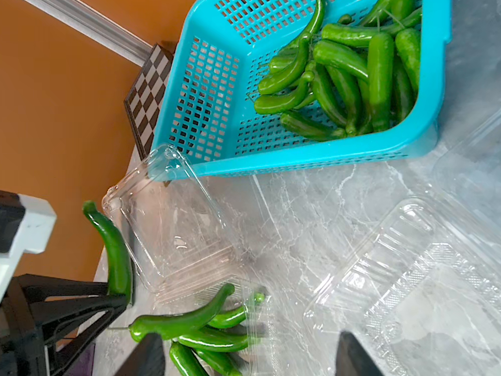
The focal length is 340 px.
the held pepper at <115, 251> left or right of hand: left
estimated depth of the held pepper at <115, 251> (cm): 29.9
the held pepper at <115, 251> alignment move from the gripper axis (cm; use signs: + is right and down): (-11.9, 11.4)
